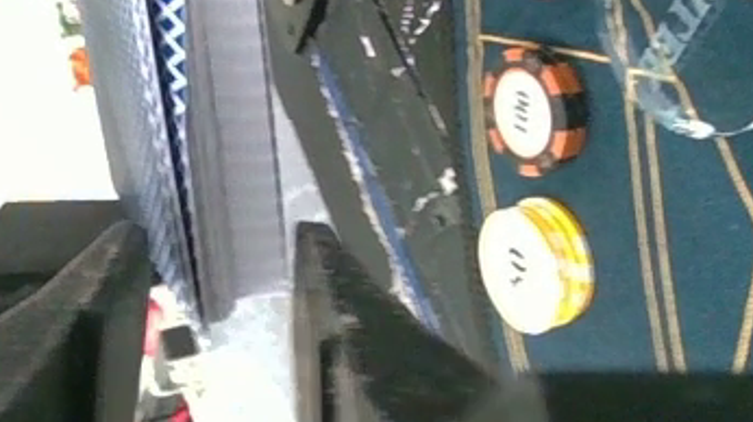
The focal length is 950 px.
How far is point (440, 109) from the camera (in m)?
0.366
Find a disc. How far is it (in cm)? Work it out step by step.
Position in the image: (536, 107)
Opposite edges: (535, 51), (535, 177)
Span in pixels = 177 - 51 = 126 px
Physical span ~ 3.9 cm
Distance = focal length * physical span / span in pixels = 950 * 3.9 / 126 = 29.4 cm
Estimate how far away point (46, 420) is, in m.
0.077
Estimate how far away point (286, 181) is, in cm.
54.0
